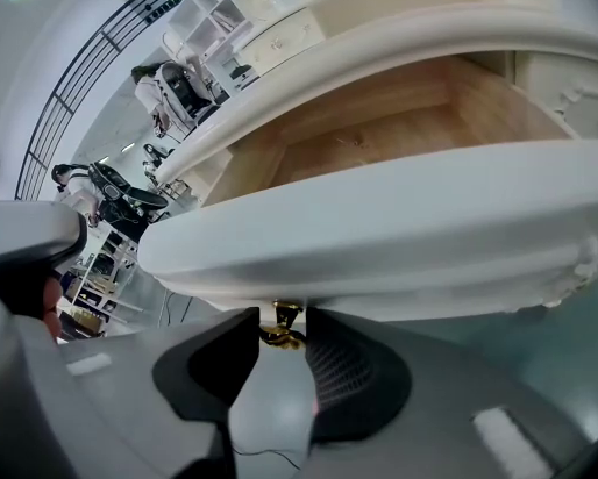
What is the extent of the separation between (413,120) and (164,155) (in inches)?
130.49

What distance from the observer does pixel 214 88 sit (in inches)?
58.73

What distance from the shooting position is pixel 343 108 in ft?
0.72

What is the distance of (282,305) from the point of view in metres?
0.11

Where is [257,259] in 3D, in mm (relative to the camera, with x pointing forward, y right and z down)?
(90, -21, 11)

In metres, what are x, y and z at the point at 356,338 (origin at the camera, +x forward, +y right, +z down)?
(0.074, 0.026, 0.045)

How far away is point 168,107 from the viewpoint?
83.8cm

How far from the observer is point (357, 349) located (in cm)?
7.0

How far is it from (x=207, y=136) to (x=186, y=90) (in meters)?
1.43

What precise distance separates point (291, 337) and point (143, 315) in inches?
98.67

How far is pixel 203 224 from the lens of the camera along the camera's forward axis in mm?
107

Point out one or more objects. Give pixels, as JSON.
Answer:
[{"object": "white wooden drawer", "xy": [400, 233]}]

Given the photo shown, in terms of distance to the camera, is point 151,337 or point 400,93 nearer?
point 151,337

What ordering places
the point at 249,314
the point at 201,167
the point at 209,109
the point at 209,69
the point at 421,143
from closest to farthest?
the point at 249,314
the point at 421,143
the point at 201,167
the point at 209,109
the point at 209,69

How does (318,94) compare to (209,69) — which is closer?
(318,94)

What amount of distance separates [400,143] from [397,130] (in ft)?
0.08

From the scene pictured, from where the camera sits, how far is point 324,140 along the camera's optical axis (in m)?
0.25

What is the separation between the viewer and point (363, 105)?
0.21m
